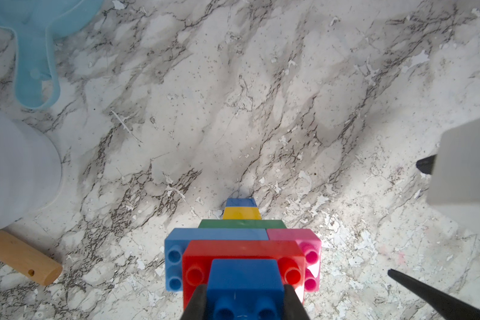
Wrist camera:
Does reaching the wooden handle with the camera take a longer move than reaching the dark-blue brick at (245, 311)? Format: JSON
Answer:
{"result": "yes"}
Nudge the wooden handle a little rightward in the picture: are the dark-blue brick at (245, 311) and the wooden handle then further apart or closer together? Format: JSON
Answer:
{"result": "closer together"}
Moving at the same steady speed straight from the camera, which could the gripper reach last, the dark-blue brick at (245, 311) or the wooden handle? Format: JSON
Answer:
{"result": "the wooden handle"}
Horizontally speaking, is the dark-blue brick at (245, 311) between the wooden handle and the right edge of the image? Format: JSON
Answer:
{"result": "yes"}
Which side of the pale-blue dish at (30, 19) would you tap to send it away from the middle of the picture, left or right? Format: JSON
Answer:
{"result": "right"}
